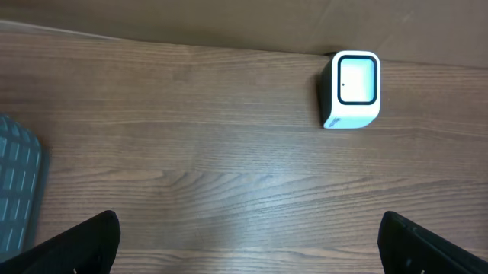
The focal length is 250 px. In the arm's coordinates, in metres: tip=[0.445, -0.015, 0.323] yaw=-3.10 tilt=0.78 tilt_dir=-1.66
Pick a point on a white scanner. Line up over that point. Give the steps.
White scanner: pixel (349, 92)
Spot straight below the gripper: (219, 219)
Error right in the picture ≈ 0.209 m
Error up in the picture ≈ 0.207 m
Picture right, in the arm's axes = (cos(yaw), sin(yaw)) = (cos(-3.10), sin(-3.10)) = (-0.999, -0.042)
Picture up, in the arm's axes = (-sin(yaw), cos(yaw)) = (0.042, -0.999)
Move = error right · picture right + error up · picture up = 0.209 · (-0.999, -0.042) + 0.207 · (0.042, -0.999) = (-0.200, -0.216) m
Target = tip + move = (0.445, -0.015) + (-0.200, -0.216) = (0.245, -0.231) m
Distance to move = √((-0.200)² + (-0.216)²) = 0.294 m
Lined up already (within 0.02 m)? 0.294 ≥ 0.02, so no
